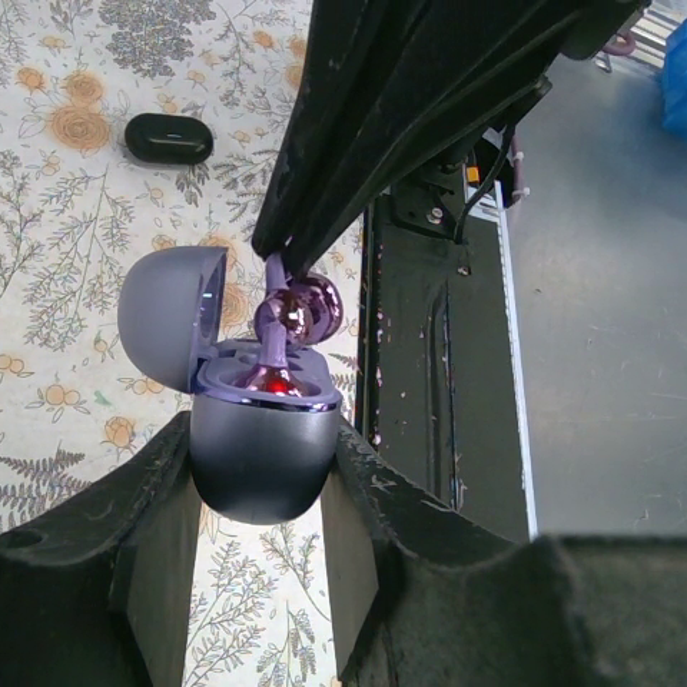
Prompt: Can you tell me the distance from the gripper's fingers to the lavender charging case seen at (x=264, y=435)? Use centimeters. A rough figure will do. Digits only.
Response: 5

